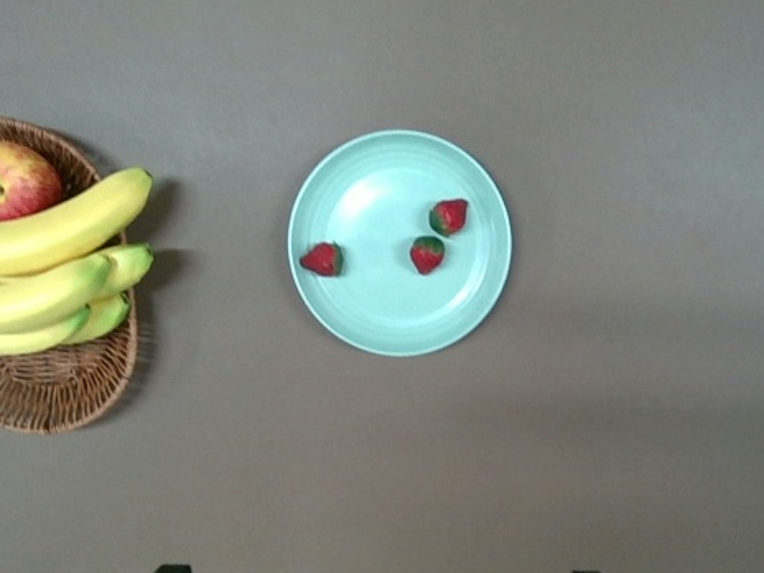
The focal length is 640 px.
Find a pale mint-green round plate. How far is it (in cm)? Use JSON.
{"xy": [368, 201], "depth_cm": 57.9}
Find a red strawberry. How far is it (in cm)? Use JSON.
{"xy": [428, 251], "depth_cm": 56.0}
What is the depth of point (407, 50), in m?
0.554
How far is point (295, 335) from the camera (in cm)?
61.0
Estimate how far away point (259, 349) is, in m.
0.613
